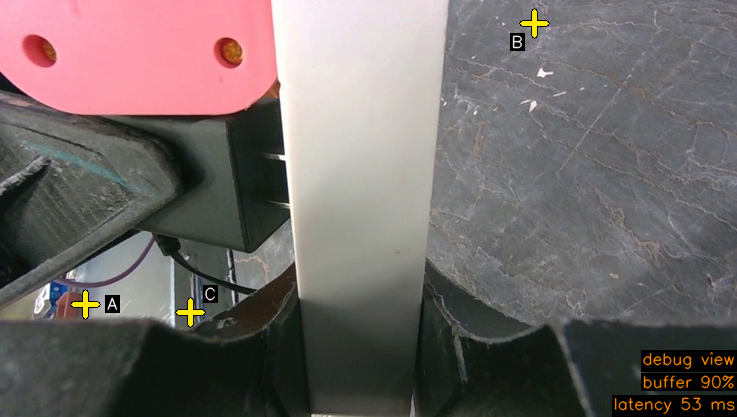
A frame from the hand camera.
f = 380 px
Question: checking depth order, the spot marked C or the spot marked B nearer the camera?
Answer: the spot marked B

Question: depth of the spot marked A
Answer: 27.5 inches

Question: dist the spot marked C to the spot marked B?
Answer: 17.9 inches

